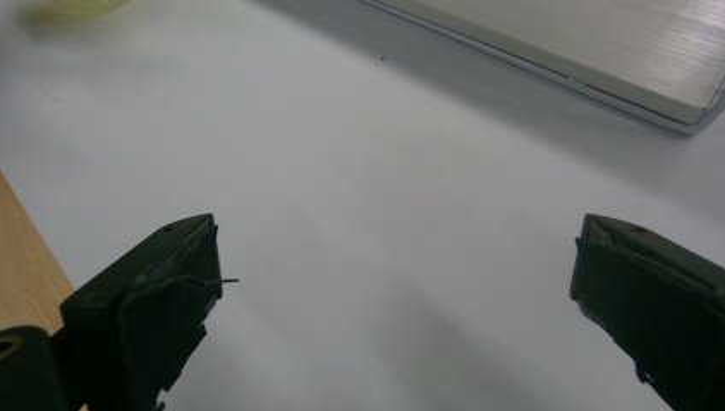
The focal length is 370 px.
the point at (456, 109) depth = 8.1 inches
the point at (392, 100) depth = 8.4 inches
the point at (397, 193) depth = 7.1 inches
the point at (334, 337) depth = 5.7 inches
the point at (461, 71) depth = 8.7 inches
the point at (437, 255) depth = 6.3 inches
direct distance the point at (456, 109)–the point at (397, 193) = 2.5 inches
